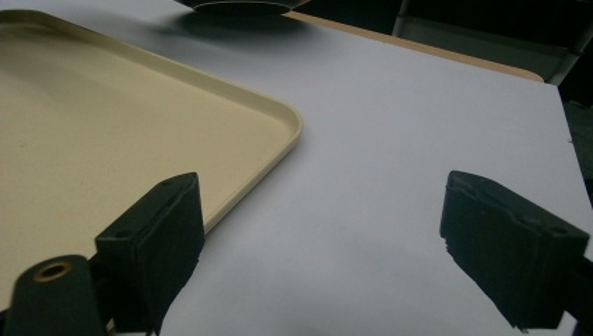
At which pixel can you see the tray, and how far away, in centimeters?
(140, 126), 22.1 centimeters

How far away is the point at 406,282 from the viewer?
15.4cm

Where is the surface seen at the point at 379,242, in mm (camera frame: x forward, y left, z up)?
(170, -47, -42)

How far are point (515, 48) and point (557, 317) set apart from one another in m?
1.724

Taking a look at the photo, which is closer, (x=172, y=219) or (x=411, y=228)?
(x=172, y=219)

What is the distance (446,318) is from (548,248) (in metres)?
0.098

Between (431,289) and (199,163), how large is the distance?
0.505 ft

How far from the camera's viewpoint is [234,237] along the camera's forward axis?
0.162m

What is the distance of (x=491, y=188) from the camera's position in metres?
0.082

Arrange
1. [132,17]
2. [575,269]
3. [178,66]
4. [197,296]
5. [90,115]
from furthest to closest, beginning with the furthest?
[132,17]
[178,66]
[90,115]
[197,296]
[575,269]

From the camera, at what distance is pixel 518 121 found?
28.8cm

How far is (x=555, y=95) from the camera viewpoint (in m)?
0.333

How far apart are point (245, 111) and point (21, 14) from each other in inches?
11.88

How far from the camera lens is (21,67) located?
0.265 meters

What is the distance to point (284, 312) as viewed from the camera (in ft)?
0.446

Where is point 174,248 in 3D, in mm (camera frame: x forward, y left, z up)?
(75, 30, -20)

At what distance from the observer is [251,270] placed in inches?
5.86

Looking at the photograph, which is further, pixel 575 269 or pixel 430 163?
pixel 430 163

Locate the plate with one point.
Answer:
[241, 6]
